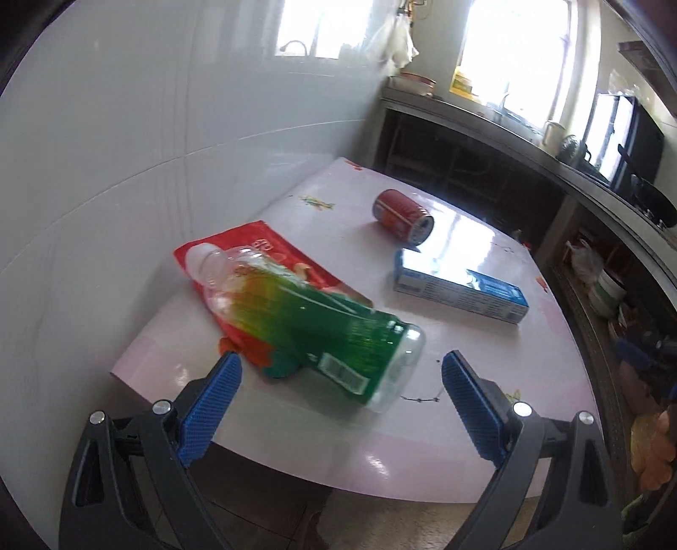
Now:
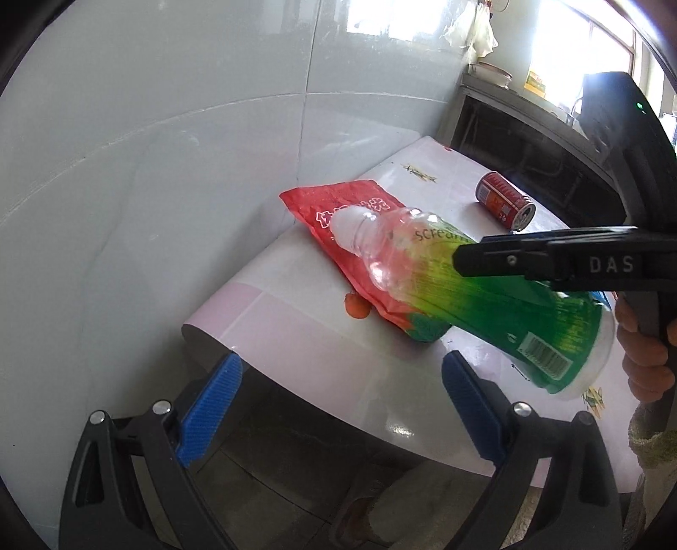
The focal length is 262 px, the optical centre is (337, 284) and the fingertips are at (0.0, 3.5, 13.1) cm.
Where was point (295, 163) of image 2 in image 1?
[187, 218]
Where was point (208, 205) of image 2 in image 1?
[114, 272]
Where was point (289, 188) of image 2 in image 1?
[181, 244]
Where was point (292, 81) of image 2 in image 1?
[167, 148]
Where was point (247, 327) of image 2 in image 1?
[146, 373]
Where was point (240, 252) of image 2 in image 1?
[148, 307]
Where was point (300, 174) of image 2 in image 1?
[194, 226]
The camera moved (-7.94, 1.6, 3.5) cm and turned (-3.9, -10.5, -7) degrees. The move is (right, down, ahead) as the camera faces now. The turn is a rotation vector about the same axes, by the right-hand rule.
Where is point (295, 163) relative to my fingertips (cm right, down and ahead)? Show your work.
Match in image 1: (187, 218)
Lens distortion: too large to triangulate
Depth ≈ 28.9 cm
Right of the camera ≈ -5.0 cm
Down from the camera ≈ -14.7 cm
Offset = (right, down, depth) − fingertips = (-5.0, -14.7, 28.9) − (0.0, 3.5, 13.1) = (-5.0, -18.2, 15.8) cm
If I closed now, would that point be between the fingertips? no
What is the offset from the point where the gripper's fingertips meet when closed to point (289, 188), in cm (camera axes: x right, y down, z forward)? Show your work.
Match in image 1: (181, 244)
Lens distortion: too large to triangulate
Depth ≈ 30.2 cm
Right of the camera ≈ -5.9 cm
Down from the camera ≈ -11.7 cm
Offset = (right, down, depth) − fingertips = (-5.9, -11.7, 30.2) − (0.0, 3.5, 13.1) = (-5.9, -15.2, 17.1) cm
If I closed now, would that point be between the fingertips? no
